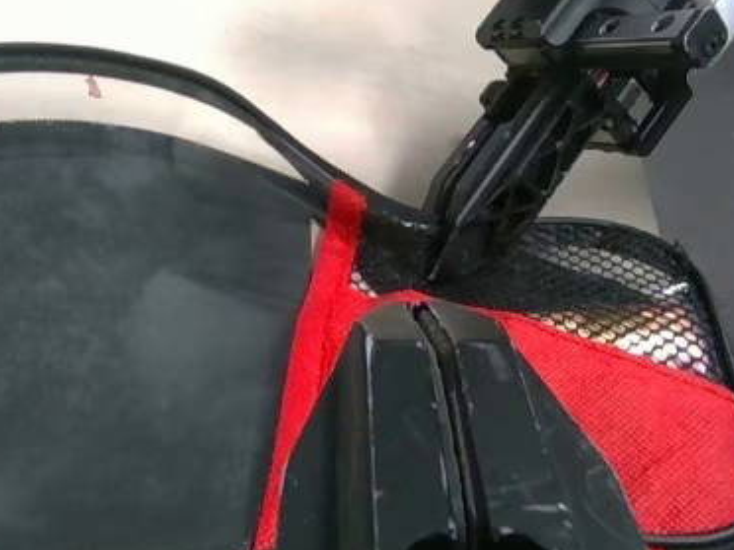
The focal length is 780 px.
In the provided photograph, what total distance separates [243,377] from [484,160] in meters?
0.097

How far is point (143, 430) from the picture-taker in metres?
0.183

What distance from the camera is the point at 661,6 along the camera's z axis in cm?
21.2

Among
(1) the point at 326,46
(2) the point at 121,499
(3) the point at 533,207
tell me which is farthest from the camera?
(1) the point at 326,46

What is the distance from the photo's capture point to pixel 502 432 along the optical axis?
2.71 inches

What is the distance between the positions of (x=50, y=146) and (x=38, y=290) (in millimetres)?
49

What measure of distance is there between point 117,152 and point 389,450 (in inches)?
7.31

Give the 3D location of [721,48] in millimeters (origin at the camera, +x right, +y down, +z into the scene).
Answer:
(94, -60, 206)

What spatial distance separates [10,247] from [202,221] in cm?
5.2

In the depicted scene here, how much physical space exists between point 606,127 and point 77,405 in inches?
6.54

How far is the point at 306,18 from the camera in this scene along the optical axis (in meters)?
0.355

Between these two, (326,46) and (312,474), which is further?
(326,46)

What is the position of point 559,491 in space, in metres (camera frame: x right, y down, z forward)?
(0.016, 0.018, 0.065)

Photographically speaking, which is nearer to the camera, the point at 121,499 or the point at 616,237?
the point at 121,499

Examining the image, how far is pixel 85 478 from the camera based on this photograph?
0.172 meters

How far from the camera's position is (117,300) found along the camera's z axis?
7.96 inches

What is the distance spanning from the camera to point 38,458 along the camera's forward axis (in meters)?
0.172

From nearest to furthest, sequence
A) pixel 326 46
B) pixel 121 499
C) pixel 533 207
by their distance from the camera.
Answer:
pixel 121 499
pixel 533 207
pixel 326 46

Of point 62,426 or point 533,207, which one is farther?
point 533,207

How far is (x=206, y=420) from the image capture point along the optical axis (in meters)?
0.189

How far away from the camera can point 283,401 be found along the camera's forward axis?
0.199 meters

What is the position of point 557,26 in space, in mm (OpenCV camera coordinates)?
(52, -69, 214)
